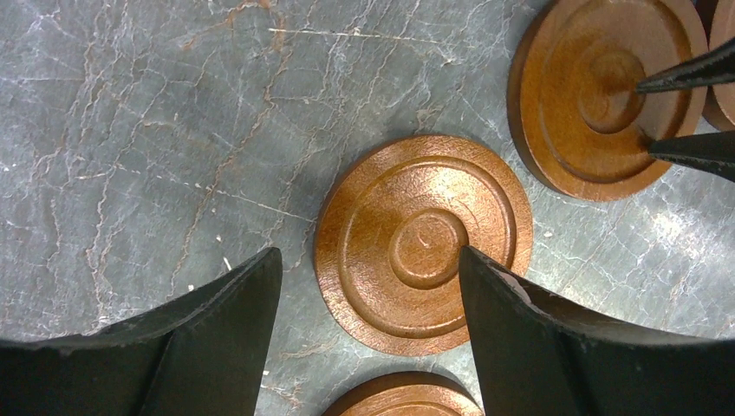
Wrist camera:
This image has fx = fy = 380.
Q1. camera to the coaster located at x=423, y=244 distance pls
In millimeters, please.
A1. 181 mm

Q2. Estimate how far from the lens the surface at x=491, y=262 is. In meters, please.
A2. 0.124 m

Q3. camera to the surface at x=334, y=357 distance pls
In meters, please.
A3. 0.191 m

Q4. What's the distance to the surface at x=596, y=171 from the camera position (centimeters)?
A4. 19.1 cm

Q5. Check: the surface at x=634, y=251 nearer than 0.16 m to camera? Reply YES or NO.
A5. NO

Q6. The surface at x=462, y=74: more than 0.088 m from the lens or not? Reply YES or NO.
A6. YES

